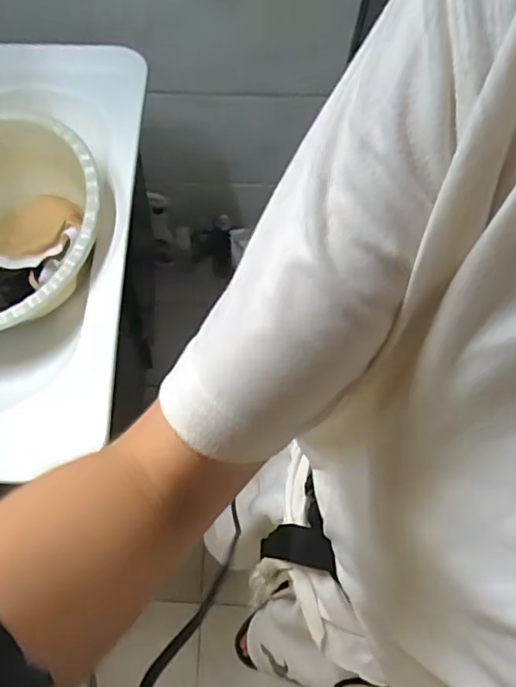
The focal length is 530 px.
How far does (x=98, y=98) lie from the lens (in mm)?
934

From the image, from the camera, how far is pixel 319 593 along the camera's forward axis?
1.454 feet

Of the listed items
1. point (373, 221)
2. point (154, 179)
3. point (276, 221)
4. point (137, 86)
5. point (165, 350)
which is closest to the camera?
point (373, 221)

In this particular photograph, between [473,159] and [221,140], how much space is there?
1.50 metres

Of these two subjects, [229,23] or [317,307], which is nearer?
[317,307]

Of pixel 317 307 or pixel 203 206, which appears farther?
pixel 203 206

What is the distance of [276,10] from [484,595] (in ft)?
4.36

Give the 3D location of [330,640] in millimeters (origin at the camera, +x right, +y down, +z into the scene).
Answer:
(60, 251, 439)

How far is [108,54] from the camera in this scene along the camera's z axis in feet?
3.05

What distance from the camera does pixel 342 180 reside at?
18.5 cm

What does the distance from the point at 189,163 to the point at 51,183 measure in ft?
2.76

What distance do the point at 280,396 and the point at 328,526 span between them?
0.805 ft

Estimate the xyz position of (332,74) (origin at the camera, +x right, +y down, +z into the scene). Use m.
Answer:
(0.178, -0.664, 1.393)

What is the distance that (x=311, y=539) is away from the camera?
43.5 centimetres

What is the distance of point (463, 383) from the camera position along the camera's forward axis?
20.2 centimetres

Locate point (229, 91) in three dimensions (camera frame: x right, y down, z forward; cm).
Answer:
(-7.9, -64.9, 142.5)

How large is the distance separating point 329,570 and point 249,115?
128.5 cm

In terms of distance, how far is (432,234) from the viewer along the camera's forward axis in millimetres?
177

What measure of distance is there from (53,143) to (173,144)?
2.644 feet

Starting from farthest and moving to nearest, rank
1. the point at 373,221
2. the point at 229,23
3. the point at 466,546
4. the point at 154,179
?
1. the point at 154,179
2. the point at 229,23
3. the point at 466,546
4. the point at 373,221

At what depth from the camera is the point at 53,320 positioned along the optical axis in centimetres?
83.8

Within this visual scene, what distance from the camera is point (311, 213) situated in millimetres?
194

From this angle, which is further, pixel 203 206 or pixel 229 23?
pixel 203 206
